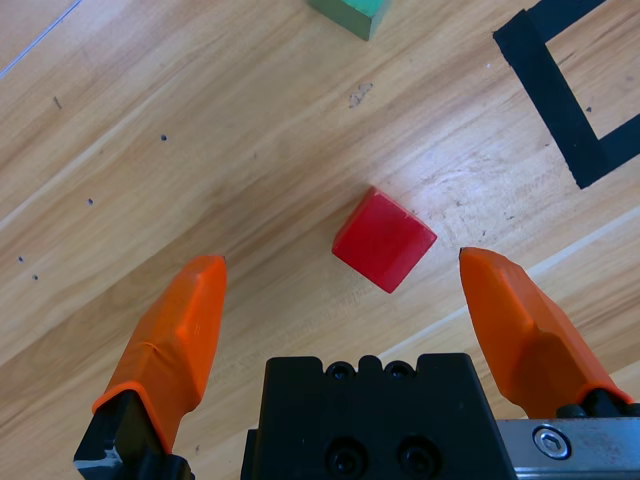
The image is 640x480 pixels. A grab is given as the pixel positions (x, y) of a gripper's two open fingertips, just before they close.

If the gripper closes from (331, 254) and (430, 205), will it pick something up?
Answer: Yes

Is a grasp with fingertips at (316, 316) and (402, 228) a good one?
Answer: No

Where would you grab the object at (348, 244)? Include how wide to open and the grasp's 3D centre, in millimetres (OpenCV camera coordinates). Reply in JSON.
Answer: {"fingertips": [[337, 201], [422, 263]], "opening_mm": 63, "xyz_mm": [36, -6, 233]}

